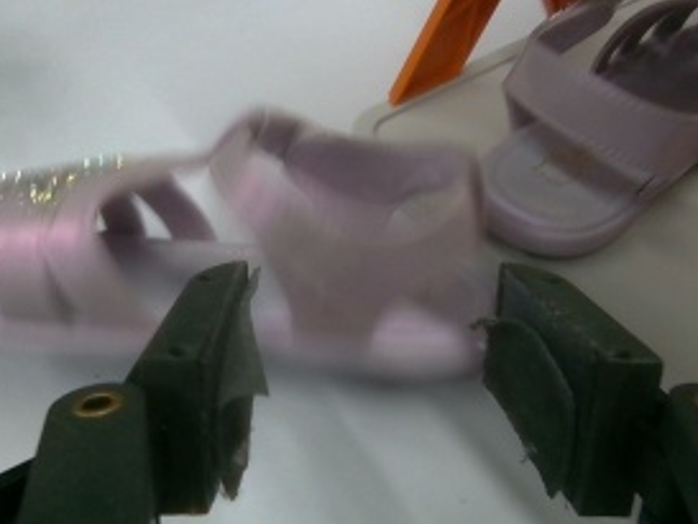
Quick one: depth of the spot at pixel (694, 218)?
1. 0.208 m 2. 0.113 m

1.

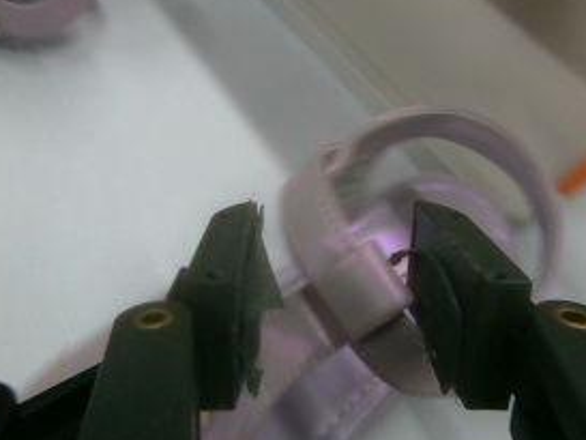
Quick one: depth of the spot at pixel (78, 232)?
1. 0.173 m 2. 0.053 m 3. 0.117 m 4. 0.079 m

1.

